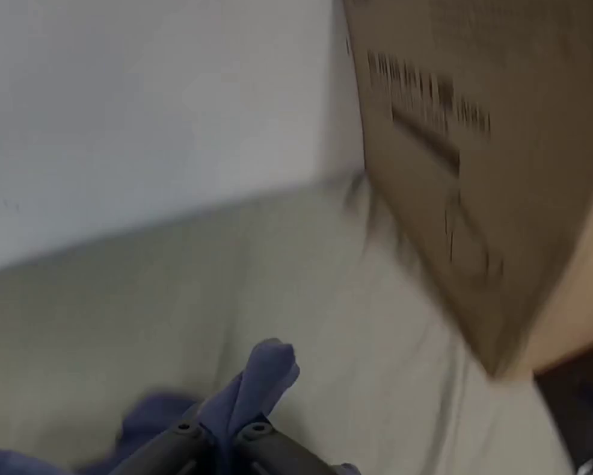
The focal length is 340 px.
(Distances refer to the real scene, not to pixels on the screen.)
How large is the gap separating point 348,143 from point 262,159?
20.9 cm

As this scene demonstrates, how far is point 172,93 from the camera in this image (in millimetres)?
653

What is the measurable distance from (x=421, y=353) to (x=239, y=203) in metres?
0.516

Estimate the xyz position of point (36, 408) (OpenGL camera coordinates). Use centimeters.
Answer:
(-40.6, -27.5, -38.9)

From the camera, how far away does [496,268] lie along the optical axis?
0.363 metres

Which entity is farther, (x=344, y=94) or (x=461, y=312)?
(x=344, y=94)

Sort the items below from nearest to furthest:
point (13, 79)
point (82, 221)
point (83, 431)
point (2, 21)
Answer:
point (83, 431) → point (2, 21) → point (13, 79) → point (82, 221)

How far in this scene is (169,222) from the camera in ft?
2.497

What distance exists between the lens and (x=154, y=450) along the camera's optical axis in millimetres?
70

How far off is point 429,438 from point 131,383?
1.341ft

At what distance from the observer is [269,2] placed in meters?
0.584

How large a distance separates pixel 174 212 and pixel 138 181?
0.116 meters

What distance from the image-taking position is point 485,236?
37.8cm

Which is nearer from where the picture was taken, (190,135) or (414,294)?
(414,294)

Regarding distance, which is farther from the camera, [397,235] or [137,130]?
[137,130]

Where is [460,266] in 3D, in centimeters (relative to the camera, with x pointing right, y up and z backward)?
(23.2, -3.6, -45.1)

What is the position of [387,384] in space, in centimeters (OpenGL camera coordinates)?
(12.0, -17.8, -39.7)

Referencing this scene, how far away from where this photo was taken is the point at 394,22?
44.1 centimetres

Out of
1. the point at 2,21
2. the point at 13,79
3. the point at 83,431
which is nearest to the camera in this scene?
the point at 83,431

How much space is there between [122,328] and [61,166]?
456 millimetres

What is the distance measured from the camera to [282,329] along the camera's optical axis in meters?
0.484

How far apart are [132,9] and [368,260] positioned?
651 mm

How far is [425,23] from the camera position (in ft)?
1.201
